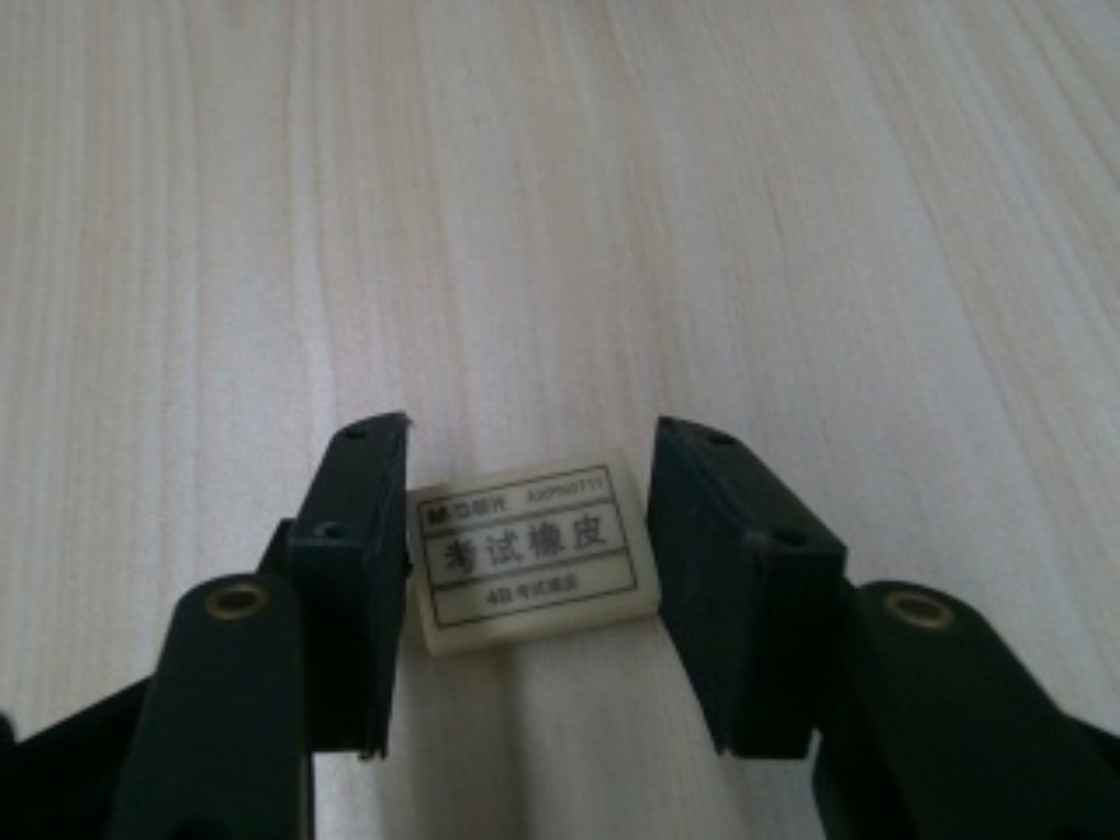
Query: What would you say the width of the small cream eraser is in inches? Tell me briefly.
Result: The real-world width of the small cream eraser is close to 0.8 inches.
Query: How long is the small cream eraser, measured along its longest visible side in inches? Tell me briefly.
Result: The true length of the small cream eraser, not its pixel size, is 1.1 inches.
Query: Tell me how far into the scene the small cream eraser sits, measured from the camera. Answer in inches. Tell me briefly.
Result: The small cream eraser is at a depth of 3.5 inches.
